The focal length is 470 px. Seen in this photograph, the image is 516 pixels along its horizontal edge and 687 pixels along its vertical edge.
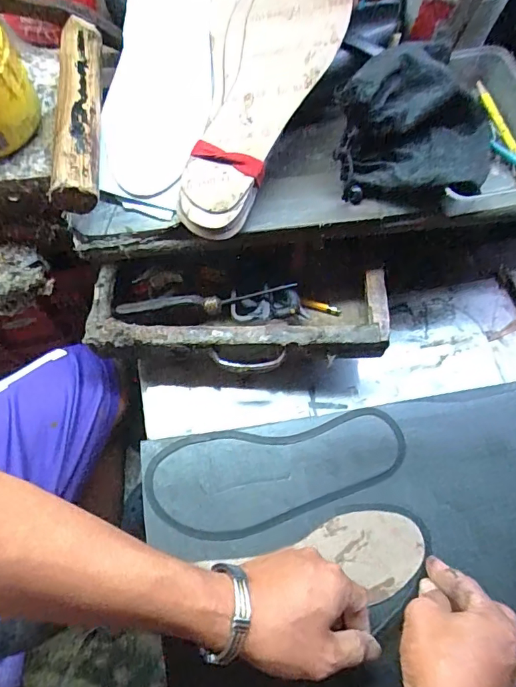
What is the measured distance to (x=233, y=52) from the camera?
39.8 cm

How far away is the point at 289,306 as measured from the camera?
48.9 centimetres

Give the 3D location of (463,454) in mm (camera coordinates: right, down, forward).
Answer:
(207, 112, 477)

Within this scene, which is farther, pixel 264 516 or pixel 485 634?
pixel 264 516

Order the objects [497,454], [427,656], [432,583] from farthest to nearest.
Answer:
[497,454], [432,583], [427,656]

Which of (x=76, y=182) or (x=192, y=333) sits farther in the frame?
(x=192, y=333)

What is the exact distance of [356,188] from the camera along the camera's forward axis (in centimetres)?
42.5

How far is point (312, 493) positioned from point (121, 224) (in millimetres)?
305

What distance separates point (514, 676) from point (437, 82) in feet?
1.46

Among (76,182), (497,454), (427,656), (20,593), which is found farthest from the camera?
(497,454)

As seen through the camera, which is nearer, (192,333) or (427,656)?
(427,656)

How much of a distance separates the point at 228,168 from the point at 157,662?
815 millimetres

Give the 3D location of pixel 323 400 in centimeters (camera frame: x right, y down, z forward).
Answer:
(7.2, 6.3, 52.2)

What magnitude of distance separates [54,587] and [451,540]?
1.136 feet

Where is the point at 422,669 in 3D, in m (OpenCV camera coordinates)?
(0.107, 0.213, 0.309)

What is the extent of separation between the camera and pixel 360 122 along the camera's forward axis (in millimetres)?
385

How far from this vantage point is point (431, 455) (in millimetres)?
475

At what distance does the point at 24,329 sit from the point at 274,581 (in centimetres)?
73.0

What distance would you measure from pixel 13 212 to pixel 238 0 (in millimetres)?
273

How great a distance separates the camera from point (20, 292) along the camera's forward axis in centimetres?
47.1

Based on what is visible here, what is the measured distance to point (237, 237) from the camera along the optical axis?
0.43 meters

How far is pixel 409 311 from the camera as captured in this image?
56.7 cm

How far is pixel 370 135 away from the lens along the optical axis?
0.40m
